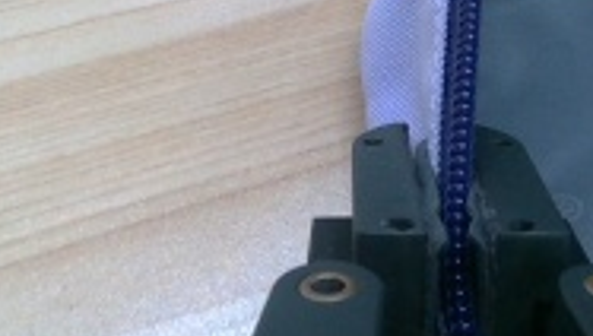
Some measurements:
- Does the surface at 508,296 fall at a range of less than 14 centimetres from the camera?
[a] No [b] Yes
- [b] Yes
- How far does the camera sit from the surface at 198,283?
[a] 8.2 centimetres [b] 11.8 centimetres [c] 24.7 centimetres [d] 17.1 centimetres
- [b] 11.8 centimetres
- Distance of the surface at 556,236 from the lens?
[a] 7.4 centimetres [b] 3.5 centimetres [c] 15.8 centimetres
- [a] 7.4 centimetres
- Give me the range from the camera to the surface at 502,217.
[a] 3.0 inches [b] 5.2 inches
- [a] 3.0 inches
